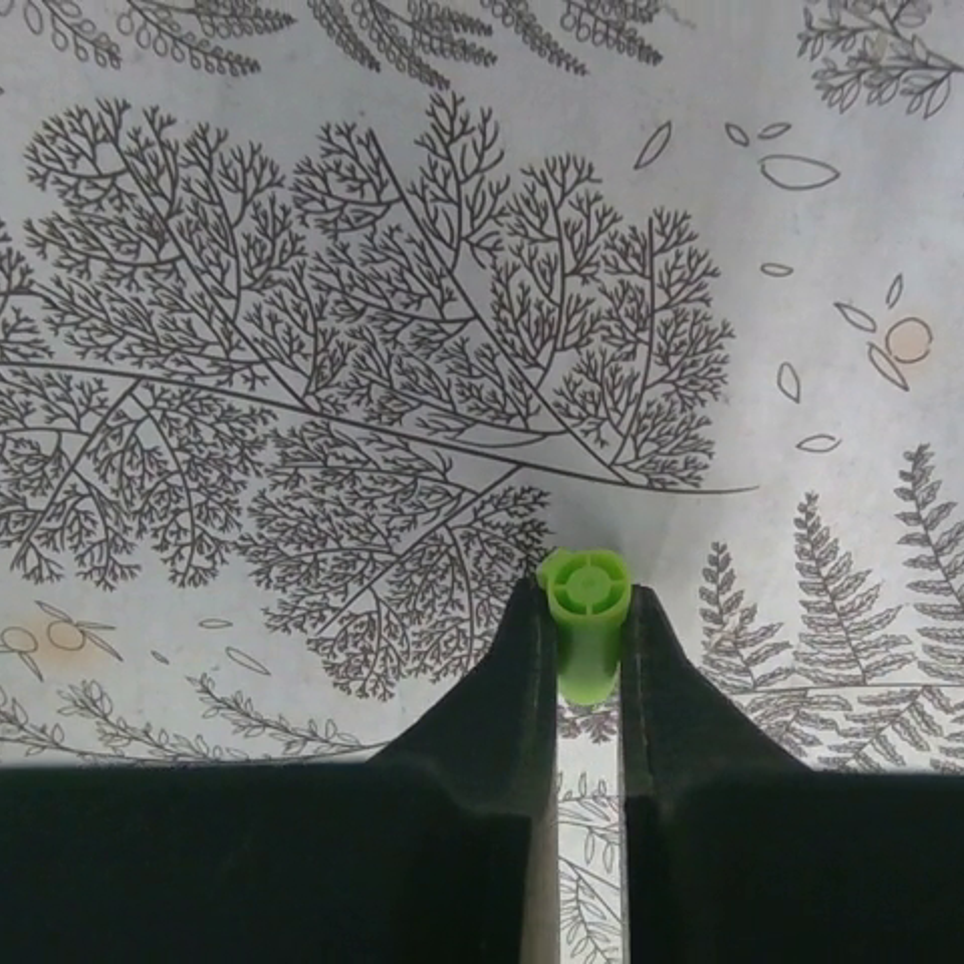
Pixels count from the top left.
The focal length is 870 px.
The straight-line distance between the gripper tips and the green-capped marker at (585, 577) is 1.4 cm.
